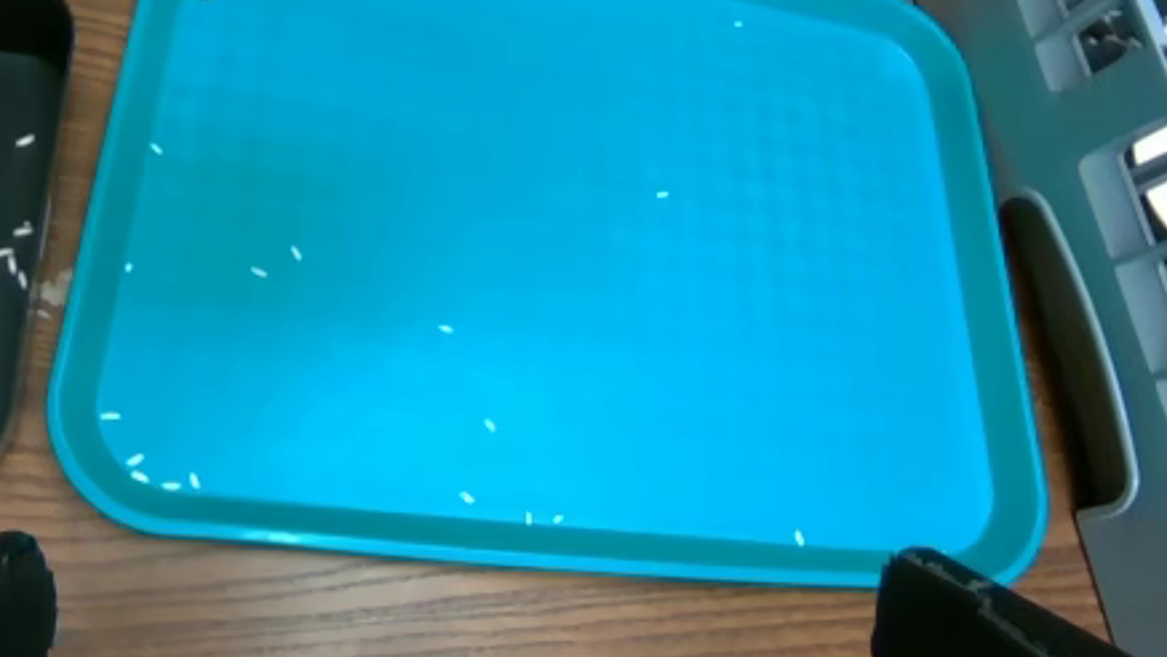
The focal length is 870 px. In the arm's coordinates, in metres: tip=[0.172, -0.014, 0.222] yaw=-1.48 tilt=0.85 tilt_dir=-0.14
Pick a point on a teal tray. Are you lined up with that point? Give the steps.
Teal tray: pixel (543, 193)
Going straight down, the gripper lands at: (294, 598)
Gap right in the image ≈ 0.094 m
Gap up in the image ≈ 0.168 m
Image right, in the arm's axes = (cos(yaw), sin(yaw)) = (cos(-1.48), sin(-1.48)) = (0.091, -0.996)
Image up, in the arm's axes = (-sin(yaw), cos(yaw)) = (0.996, 0.091)
Move = gap right × image right + gap up × image up = 0.094 × (0.091, -0.996) + 0.168 × (0.996, 0.091) = (0.176, -0.078) m
New position = tip + move = (0.172, -0.014) + (0.176, -0.078) = (0.348, -0.092) m
Length of the move = √(0.176² + (-0.078)²) = 0.193 m
Lined up (within 0.02 m)? 0.193 ≥ 0.02, so no
